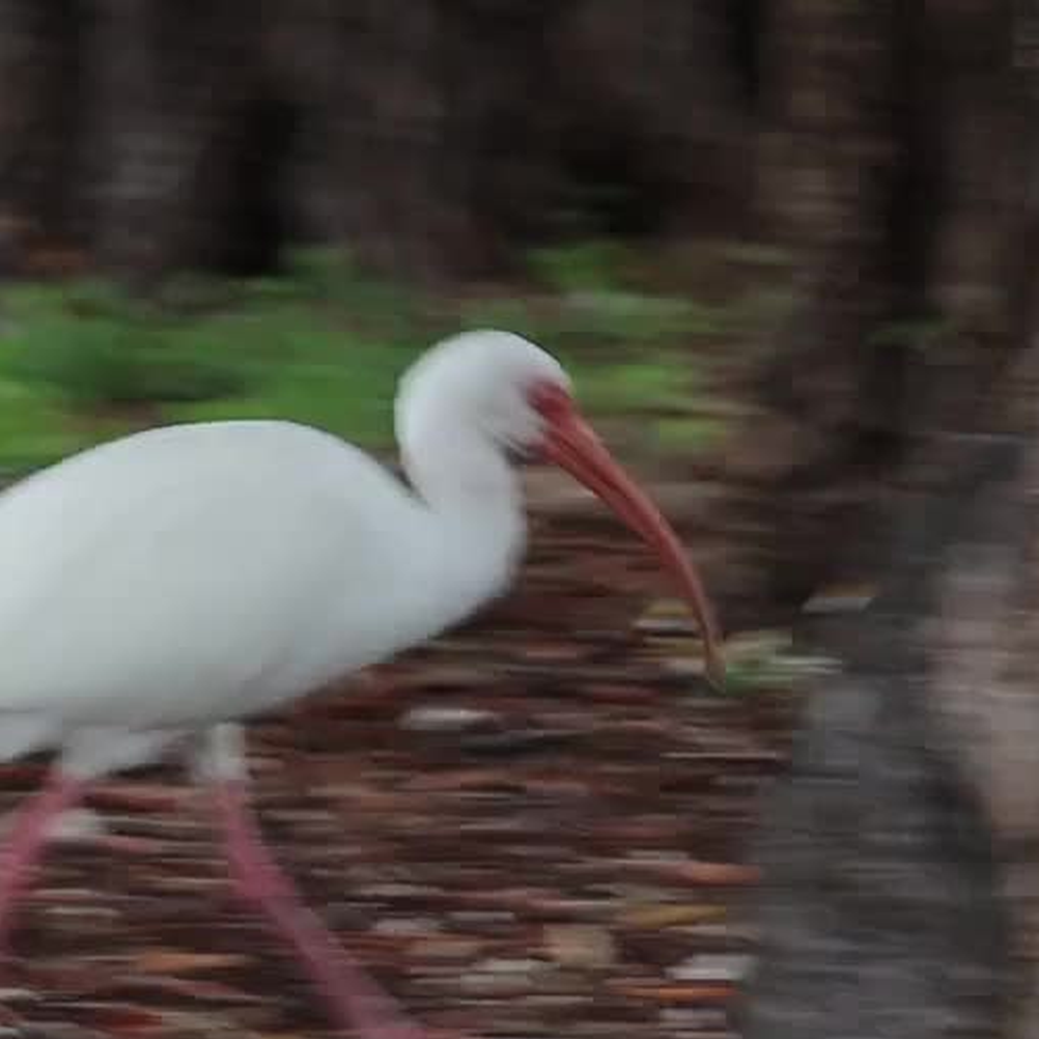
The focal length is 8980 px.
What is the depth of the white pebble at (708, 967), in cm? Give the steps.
Edges: (665, 971), (747, 972)
Actual size ≈ 11.7 cm
Size in pixels = √((747 - 665)² + (972 - 971)²) = 82 px
Depth = focal length × actual size / size in pixels = 8980 × 11.7 / 82 = 1281.3 cm
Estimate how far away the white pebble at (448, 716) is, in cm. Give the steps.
Edges: (400, 719), (498, 719)
Actual size ≈ 16.3 cm
Size in pixels = 498 - 400 = 98 px
Depth = focal length × actual size / size in pixels = 8980 × 16.3 / 98 = 1493.6 cm
